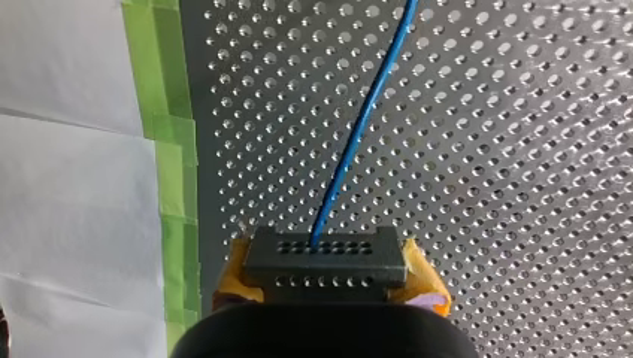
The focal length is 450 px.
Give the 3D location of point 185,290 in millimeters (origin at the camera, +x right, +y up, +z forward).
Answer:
(-149, -111, 507)

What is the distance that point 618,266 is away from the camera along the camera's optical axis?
0.401m

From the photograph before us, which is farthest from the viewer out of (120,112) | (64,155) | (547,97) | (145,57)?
(64,155)

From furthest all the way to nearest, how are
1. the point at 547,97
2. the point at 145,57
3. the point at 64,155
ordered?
1. the point at 64,155
2. the point at 145,57
3. the point at 547,97

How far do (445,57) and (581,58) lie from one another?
96mm

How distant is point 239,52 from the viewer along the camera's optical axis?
0.370 metres

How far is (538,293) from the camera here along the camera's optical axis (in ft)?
1.420

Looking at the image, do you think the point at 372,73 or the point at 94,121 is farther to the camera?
the point at 94,121

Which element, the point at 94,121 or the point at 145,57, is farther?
the point at 94,121

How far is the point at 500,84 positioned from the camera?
347 mm

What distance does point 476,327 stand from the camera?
462mm

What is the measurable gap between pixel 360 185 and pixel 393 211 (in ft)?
0.129

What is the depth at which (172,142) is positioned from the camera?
0.421 m

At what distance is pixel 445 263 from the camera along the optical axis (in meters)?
0.431

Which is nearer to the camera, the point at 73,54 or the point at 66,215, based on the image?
the point at 73,54

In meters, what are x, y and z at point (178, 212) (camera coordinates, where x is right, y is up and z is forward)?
(-0.143, -0.021, 0.458)

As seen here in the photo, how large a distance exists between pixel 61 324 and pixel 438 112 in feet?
1.804

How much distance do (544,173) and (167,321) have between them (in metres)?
0.436

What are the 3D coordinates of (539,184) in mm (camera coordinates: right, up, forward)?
(186, 6, 379)

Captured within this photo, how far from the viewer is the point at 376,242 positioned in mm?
124

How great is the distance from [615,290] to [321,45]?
34.5 centimetres

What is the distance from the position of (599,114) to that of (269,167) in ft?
0.896

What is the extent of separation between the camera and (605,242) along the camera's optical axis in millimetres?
393
